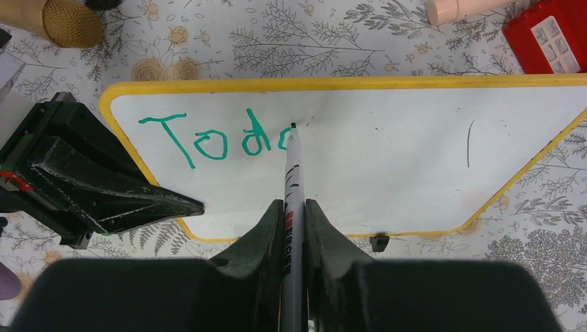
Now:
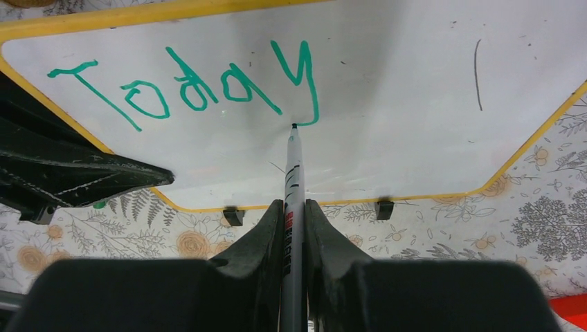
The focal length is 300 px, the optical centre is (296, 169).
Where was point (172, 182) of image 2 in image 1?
[203, 213]
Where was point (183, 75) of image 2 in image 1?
[251, 129]
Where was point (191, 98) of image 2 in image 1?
[249, 145]
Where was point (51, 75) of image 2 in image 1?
[141, 121]
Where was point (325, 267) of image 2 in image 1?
on the gripper
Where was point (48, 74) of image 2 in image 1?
[140, 120]
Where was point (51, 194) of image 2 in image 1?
[95, 221]
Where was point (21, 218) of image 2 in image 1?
[62, 243]
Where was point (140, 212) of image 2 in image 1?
[148, 240]
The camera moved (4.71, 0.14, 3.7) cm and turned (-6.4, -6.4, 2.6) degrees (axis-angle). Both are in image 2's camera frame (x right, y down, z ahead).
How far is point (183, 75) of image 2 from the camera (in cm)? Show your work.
In image 1: (251, 129)
Lens distortion: small
Without the rotation = (251, 129) rotated by (6.4, 6.4, -2.6) degrees = (282, 96)
Parallax in x = 282 - 183 = 99 px
Pixels from centre = 282 - 296 = -14 px
Depth = (focal length * move right - pixels from centre * move ahead) / parallax = (300 * 4.71 - (-14) * 3.7) / 99 = (1413 - (-51.8)) / 99 = 1464.8 / 99 = 14.8 cm
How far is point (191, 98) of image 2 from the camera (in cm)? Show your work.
In image 1: (249, 145)
Lens distortion: small
Without the rotation = (249, 145) rotated by (6.4, 6.4, -2.6) degrees = (281, 113)
Parallax in x = 281 - 191 = 90 px
Pixels from centre = 281 - 296 = -15 px
Depth = (focal length * move right - pixels from centre * move ahead) / parallax = (300 * 4.71 - (-15) * 3.7) / 90 = (1413 - (-55.5)) / 90 = 1468.5 / 90 = 16.3 cm
